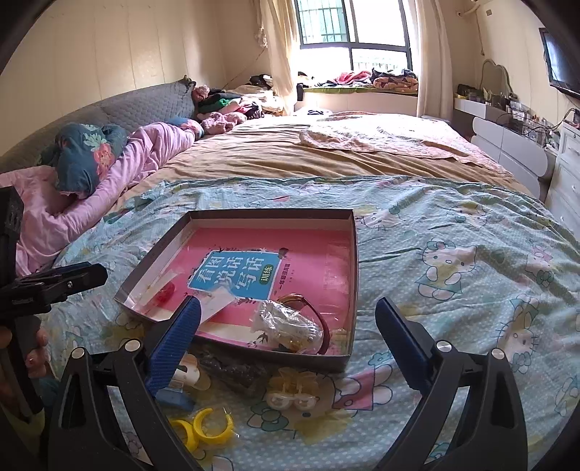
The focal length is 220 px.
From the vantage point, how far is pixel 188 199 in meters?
0.557

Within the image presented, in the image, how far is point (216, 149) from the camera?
98.3 cm

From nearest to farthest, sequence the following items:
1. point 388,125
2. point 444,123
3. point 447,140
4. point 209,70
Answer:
point 447,140 < point 388,125 < point 444,123 < point 209,70

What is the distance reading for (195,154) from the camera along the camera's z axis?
3.270 feet

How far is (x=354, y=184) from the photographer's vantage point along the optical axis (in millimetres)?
470

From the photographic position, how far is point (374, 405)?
14.2 cm

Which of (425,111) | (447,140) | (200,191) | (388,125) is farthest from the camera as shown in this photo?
(425,111)

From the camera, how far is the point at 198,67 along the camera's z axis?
1.904 metres

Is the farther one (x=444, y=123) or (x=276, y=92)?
(x=276, y=92)

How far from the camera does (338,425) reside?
0.443 ft

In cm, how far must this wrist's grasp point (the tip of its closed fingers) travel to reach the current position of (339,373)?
11.3

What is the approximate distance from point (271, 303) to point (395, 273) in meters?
0.161

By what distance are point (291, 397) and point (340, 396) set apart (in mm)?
44

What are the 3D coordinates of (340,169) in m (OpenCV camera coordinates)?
(0.139, -0.183, 0.558)

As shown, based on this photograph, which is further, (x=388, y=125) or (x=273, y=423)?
(x=388, y=125)

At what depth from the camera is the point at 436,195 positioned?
0.387 m

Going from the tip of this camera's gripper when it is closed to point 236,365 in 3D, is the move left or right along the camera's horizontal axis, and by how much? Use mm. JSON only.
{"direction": "left", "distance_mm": 47}

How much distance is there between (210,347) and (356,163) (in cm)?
57.2

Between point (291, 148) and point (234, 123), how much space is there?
101.1cm

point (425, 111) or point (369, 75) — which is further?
point (369, 75)

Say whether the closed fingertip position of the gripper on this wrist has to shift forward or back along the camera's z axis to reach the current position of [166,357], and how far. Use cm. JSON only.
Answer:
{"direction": "back", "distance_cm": 5.8}

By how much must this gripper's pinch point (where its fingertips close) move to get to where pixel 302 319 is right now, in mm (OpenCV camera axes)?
(12, 38, 68)

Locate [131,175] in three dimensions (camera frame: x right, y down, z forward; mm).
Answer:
(-667, -271, 753)

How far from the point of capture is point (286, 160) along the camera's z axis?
0.670 metres

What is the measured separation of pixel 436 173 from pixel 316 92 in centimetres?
251.3

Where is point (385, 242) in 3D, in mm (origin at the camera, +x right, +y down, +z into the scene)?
(145, 6, 310)

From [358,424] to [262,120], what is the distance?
6.051 ft
